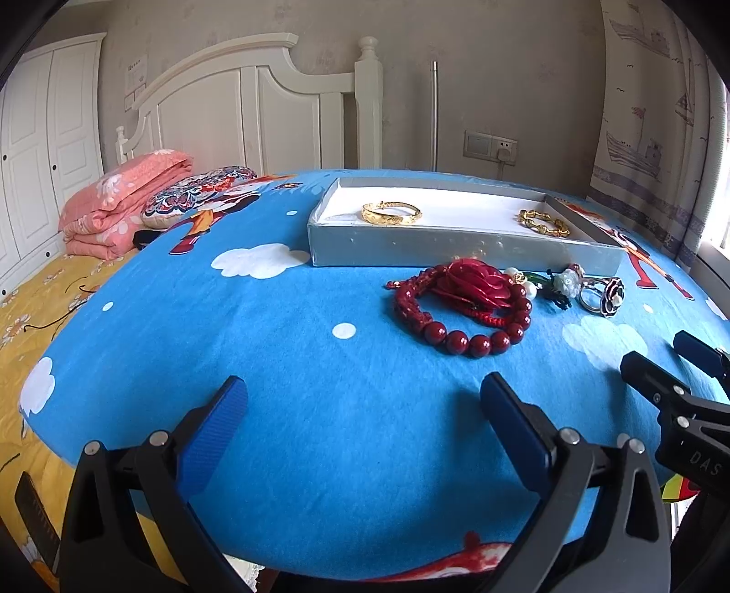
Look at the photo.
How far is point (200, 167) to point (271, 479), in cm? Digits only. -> 127.2
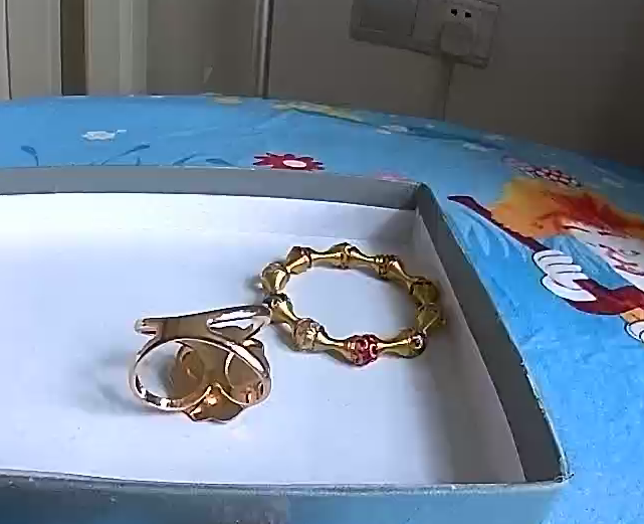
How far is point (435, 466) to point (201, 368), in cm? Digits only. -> 7.4
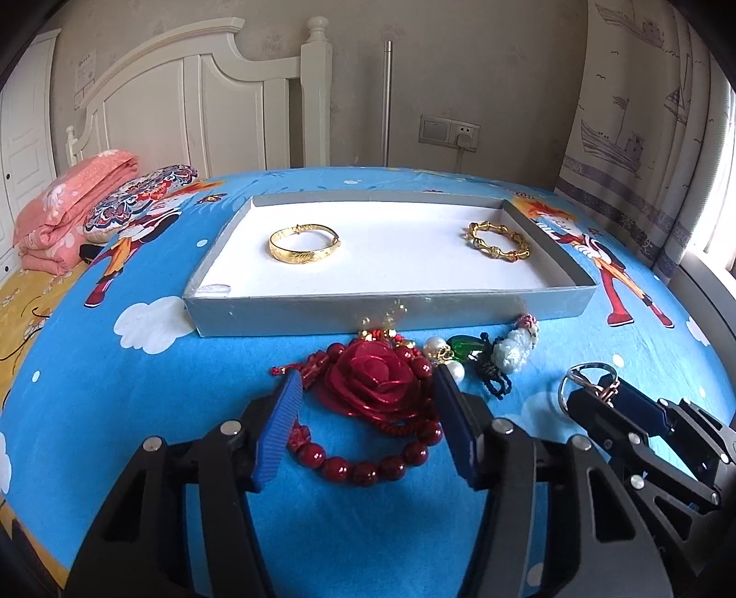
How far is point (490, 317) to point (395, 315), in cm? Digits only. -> 6.4
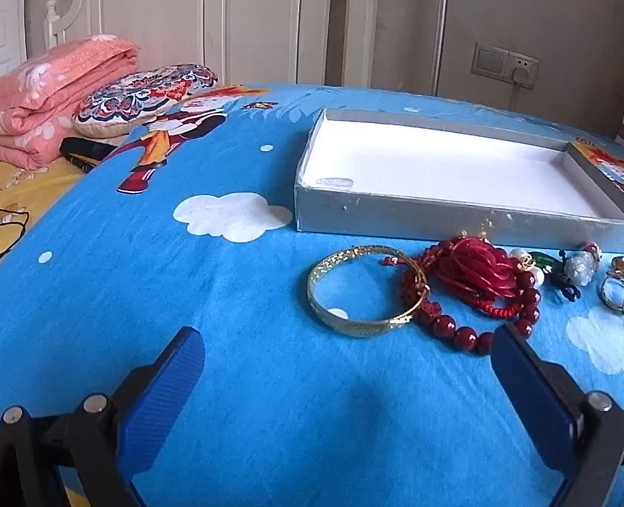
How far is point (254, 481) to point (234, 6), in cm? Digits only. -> 105.2
